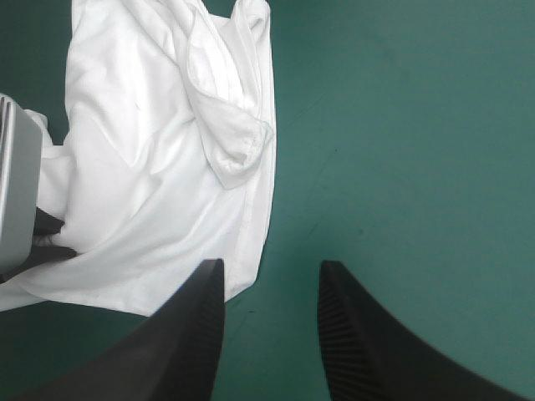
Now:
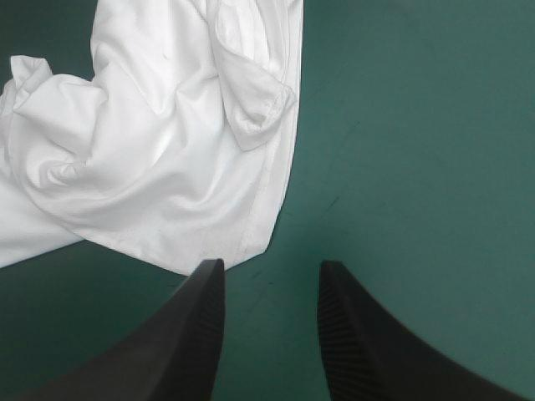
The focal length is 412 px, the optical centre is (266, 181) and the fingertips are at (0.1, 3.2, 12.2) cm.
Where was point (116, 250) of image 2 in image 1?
[94, 306]
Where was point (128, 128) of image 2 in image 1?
[102, 183]
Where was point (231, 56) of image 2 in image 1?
[206, 98]
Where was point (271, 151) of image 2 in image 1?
[252, 186]
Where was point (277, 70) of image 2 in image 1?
[252, 107]
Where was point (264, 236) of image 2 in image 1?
[251, 274]
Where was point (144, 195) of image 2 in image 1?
[123, 248]
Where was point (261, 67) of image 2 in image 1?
[236, 106]
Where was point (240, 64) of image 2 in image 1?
[215, 106]
